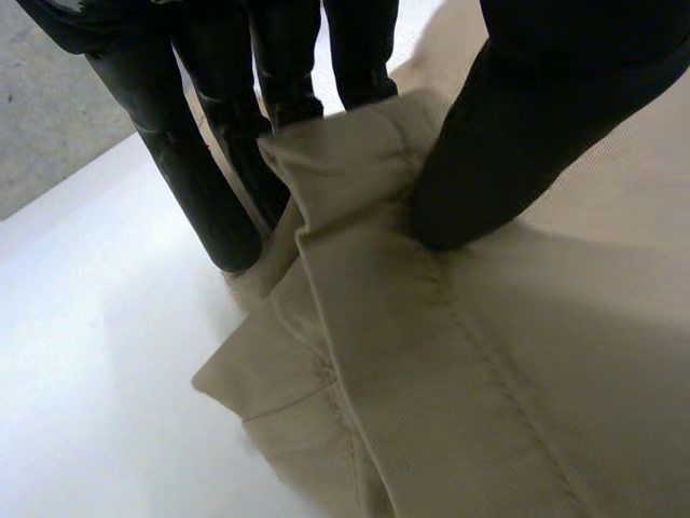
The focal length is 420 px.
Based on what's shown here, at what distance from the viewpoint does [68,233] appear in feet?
1.26

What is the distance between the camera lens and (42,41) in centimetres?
47.9

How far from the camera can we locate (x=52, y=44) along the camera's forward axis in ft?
1.59

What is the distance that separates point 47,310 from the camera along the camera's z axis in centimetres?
28.9

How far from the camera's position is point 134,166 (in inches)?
17.60

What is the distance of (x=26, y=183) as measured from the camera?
516mm

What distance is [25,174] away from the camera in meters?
0.51

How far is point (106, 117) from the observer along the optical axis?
53.9cm

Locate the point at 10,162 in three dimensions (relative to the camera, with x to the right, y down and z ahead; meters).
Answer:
(-0.400, -0.119, 0.499)

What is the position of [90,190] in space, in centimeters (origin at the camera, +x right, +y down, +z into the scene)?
(-27.7, -7.8, 45.5)

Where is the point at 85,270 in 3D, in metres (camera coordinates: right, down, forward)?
(-0.192, 0.006, 0.310)

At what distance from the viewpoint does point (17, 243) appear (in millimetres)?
426
